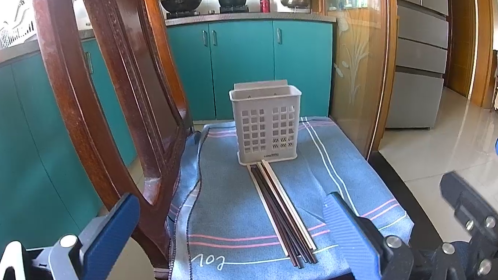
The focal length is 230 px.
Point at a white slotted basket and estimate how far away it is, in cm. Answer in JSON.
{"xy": [265, 107], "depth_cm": 44.1}
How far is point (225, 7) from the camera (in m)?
1.502
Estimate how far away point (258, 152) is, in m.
0.486
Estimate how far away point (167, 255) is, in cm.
26.9
